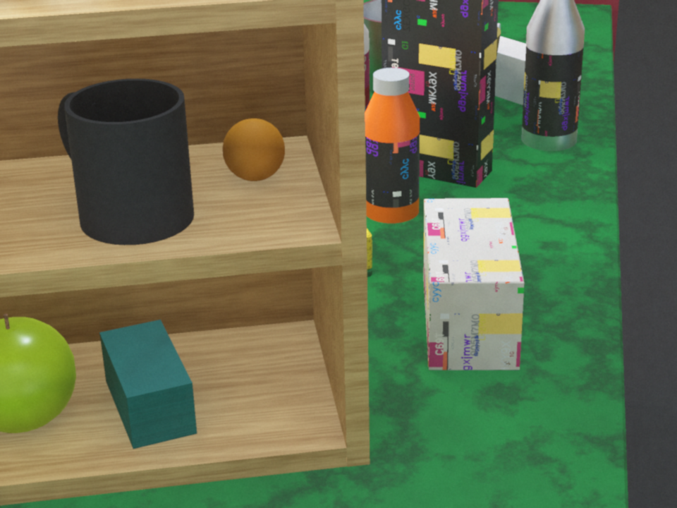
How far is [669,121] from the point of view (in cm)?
288.4

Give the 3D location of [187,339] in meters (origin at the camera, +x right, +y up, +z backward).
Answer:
(-0.110, -0.062, -0.958)

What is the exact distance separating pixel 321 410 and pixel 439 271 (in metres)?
0.130

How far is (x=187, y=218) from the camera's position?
789 millimetres

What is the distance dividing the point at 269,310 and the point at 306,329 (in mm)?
30

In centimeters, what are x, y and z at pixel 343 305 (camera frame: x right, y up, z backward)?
(0.3, -3.1, -79.0)

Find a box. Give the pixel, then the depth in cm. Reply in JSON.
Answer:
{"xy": [472, 285], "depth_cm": 90.7}

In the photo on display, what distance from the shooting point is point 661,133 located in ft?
9.284

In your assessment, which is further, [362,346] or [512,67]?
[512,67]

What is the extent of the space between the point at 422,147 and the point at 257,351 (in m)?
0.339

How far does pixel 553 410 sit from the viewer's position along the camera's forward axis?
898mm

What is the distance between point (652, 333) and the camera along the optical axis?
214.1 cm

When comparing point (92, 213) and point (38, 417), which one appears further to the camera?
point (38, 417)

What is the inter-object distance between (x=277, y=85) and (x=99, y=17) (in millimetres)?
218

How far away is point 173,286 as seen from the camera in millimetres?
947

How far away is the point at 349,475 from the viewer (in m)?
0.841

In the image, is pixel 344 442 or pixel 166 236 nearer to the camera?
pixel 166 236

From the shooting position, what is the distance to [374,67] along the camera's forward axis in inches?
54.23

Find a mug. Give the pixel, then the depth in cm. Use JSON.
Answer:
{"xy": [129, 159], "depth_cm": 74.7}
